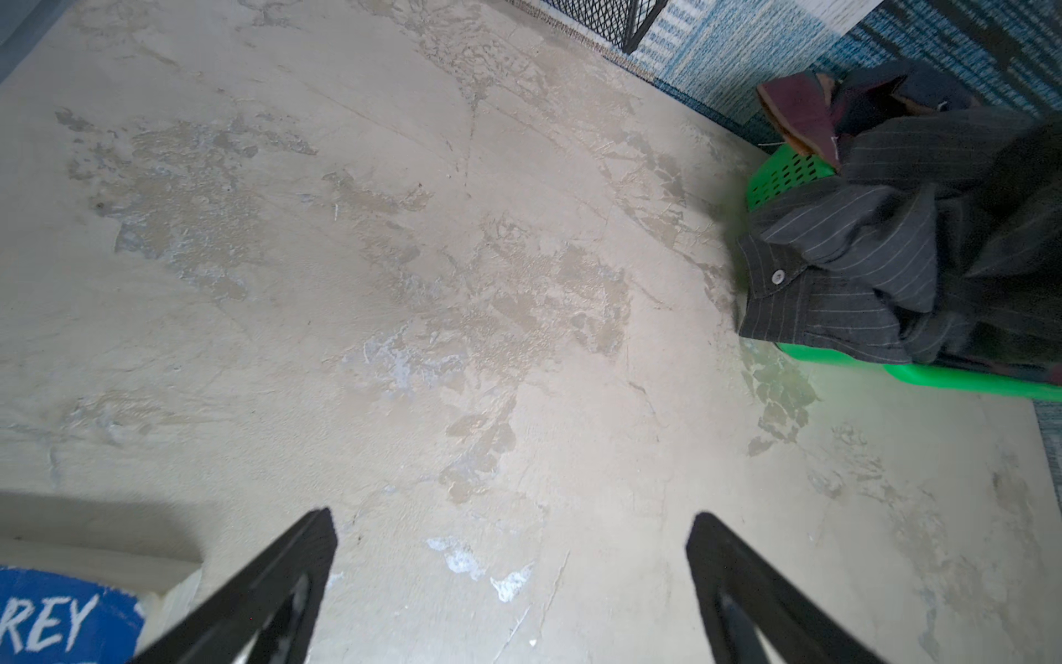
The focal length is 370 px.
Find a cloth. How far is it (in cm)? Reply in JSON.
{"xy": [905, 257], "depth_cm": 25.7}
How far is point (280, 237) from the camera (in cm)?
24.3
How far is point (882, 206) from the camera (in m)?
0.269
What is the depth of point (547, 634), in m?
0.238
